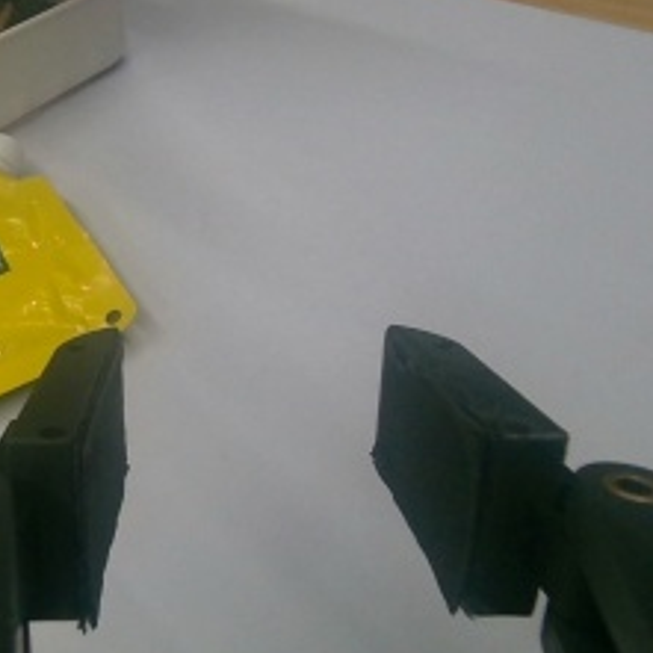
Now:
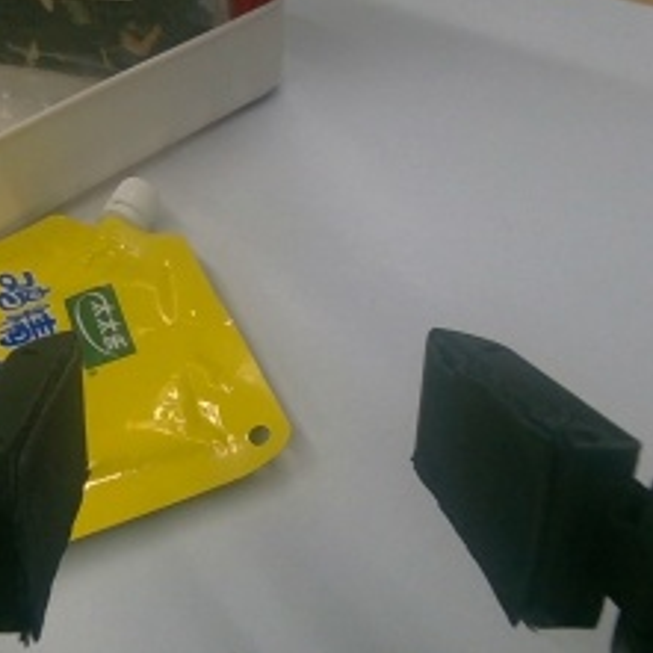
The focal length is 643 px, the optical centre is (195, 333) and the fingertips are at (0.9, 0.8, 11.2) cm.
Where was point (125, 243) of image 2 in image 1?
out of view
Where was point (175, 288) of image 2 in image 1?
[42, 220]
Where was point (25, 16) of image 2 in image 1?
out of view
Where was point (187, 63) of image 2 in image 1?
[37, 36]
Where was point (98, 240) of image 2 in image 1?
out of view
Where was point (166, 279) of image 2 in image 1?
[34, 214]
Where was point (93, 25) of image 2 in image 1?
out of view
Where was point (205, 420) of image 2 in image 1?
[68, 310]
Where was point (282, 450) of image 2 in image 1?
[130, 325]
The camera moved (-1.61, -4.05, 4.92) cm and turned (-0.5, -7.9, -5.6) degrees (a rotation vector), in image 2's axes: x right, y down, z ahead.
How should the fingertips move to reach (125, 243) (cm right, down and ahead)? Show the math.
Match in image 1: out of view, so can't triangulate
Depth by eye ≈ 25.5 cm
Right of the camera = (x - centre x) × depth / focal length = (125 - 195) × 25.5 / 643 = -2.8 cm
Down from the camera = (y - centre y) × depth / focal length = (243 - 333) × 25.5 / 643 = -3.6 cm
Offset = (right, down, depth) - fingertips = (-2.8, -3.6, 25.5) - (0.9, 0.8, 11.2) = (-3.7, -4.4, 14.3) cm
Between the fingers? no
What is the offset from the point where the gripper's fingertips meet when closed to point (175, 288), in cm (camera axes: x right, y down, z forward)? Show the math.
Match in image 1: (42, 220)
Lens distortion: small
Corrected for the turn = (42, 220) rotated by (0.5, 7.9, 5.6) degrees = (145, 207)
Disparity in y = 207 - 288 = -81 px
Pixels from centre = 207 - 333 = -126 px
Depth = (focal length × move down - pixels from centre × move ahead) / disparity = (643 × (-4.05) - (-126) × 4.92) / (-81) = (-2604.15 - (-619.92)) / (-81) = -1984.23 / (-81) = 24.5 cm
Right of the camera = (x - centre x) × depth / focal length = (175 - 195) × 24.5 / 643 = -0.8 cm
Down from the camera = (y - centre y) × depth / focal length = (288 - 333) × 24.5 / 643 = -1.7 cm
Offset = (right, down, depth) - fingertips = (-0.8, -1.7, 24.5) - (0.9, 0.8, 11.2) = (-1.7, -2.5, 13.3) cm
Between the fingers? no
